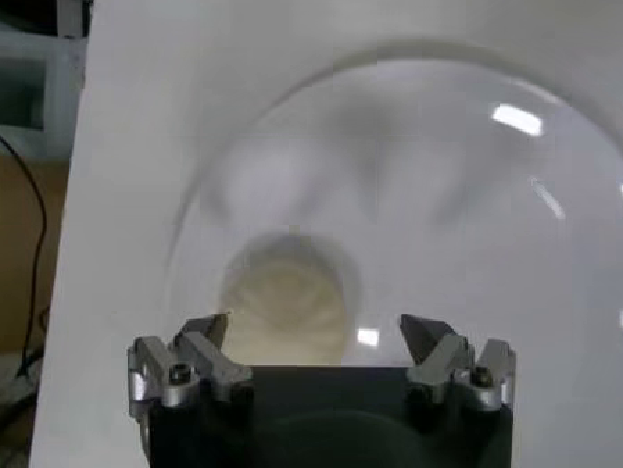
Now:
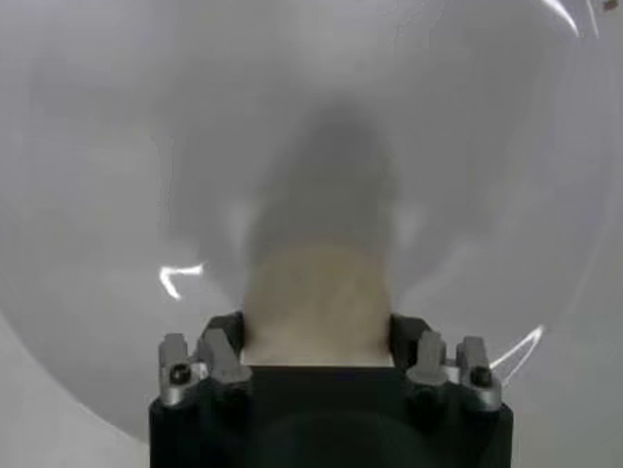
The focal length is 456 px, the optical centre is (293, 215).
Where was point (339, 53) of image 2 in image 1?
[455, 241]
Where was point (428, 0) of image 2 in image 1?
[528, 206]
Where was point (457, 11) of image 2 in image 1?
[551, 216]
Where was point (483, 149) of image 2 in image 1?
[565, 323]
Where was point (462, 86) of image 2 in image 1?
[552, 273]
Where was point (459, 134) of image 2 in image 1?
[547, 310]
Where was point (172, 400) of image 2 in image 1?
on the gripper
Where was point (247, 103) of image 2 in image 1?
[381, 274]
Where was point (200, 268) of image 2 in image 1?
hidden
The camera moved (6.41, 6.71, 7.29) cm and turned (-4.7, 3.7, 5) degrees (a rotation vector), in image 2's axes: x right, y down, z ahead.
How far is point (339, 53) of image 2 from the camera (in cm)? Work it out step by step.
Match in image 1: (455, 241)
Lens distortion: small
With the camera's turn undone = (455, 241) rotated by (4.7, -3.7, -5) degrees = (423, 191)
Shift in y = 191 - 53 = 138 px
Pixels from centre = 191 - 215 = -24 px
Depth = (focal length * move down - pixels from centre * move ahead) / shift = (456 * 6.71 - (-24) * 7.29) / 138 = (3059.76 - (-174.96)) / 138 = 3234.72 / 138 = 23.4 cm
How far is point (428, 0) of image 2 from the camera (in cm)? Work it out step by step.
Match in image 1: (528, 206)
Lens distortion: small
With the camera's turn undone = (528, 206) rotated by (4.7, -3.7, -5) degrees = (490, 151)
Shift in y = 151 - 0 = 151 px
Pixels from centre = 151 - 215 = -64 px
Depth = (focal length * move down - pixels from centre * move ahead) / shift = (456 * 6.71 - (-64) * 7.29) / 151 = (3059.76 - (-466.56)) / 151 = 3526.32 / 151 = 23.4 cm
